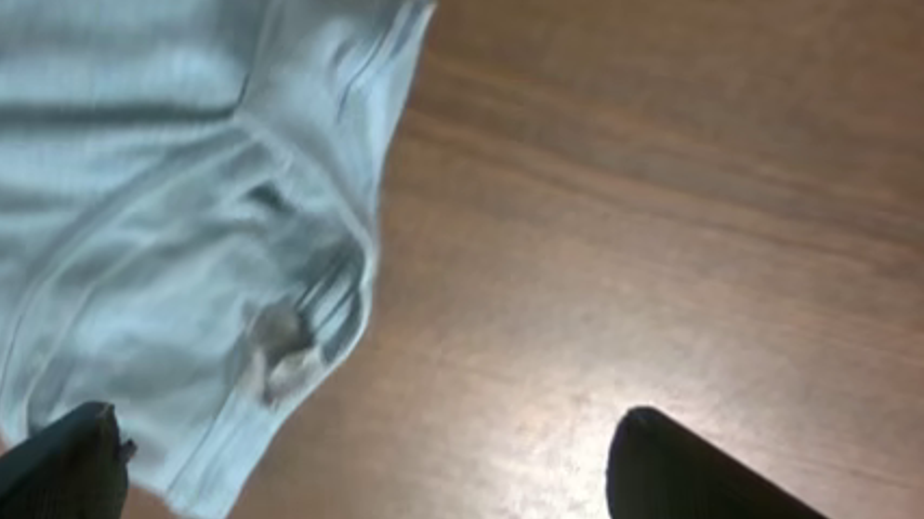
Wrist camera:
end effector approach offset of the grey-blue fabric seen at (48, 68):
0.14 m.
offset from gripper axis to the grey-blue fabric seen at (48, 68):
Left: 0.10 m and up: 0.01 m.
